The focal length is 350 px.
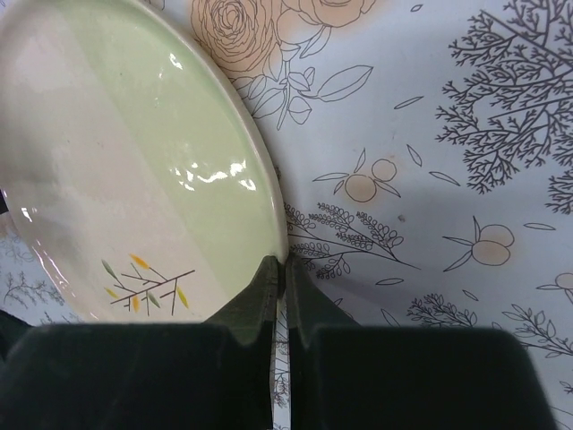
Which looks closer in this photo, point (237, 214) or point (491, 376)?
point (491, 376)

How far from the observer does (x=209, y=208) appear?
15.5cm

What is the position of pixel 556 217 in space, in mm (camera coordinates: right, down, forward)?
(79, -1, 102)

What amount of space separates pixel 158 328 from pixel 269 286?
0.240ft

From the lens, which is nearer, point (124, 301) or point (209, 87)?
point (209, 87)

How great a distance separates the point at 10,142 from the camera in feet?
0.700

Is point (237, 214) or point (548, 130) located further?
point (237, 214)

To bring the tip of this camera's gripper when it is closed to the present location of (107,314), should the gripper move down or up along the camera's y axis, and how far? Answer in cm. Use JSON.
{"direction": "down", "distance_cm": 4.5}

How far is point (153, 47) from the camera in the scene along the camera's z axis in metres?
0.139

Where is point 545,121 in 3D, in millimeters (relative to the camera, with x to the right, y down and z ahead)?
(71, -27, 95)

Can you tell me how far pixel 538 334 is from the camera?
11.6 centimetres

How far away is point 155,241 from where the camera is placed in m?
0.182

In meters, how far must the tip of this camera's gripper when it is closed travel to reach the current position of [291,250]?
0.007

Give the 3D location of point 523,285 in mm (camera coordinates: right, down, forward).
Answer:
(77, 22, 113)

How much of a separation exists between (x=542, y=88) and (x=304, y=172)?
0.077 meters

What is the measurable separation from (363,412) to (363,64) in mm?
107

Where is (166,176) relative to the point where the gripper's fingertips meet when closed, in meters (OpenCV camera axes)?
(-0.053, -0.039, 0.012)

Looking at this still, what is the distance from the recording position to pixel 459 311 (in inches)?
4.97

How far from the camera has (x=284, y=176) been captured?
14.1 centimetres

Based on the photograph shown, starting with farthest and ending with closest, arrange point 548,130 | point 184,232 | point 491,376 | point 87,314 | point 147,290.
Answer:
1. point 87,314
2. point 147,290
3. point 184,232
4. point 548,130
5. point 491,376

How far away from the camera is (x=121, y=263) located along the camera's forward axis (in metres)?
0.205

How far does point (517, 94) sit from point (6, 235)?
357mm

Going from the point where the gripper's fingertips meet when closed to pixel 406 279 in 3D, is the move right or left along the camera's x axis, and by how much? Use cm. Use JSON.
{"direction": "right", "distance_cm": 4.6}

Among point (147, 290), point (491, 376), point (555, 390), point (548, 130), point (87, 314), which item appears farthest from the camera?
point (87, 314)

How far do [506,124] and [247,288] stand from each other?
88mm

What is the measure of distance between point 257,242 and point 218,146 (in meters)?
0.042

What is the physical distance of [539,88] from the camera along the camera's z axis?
0.093 meters
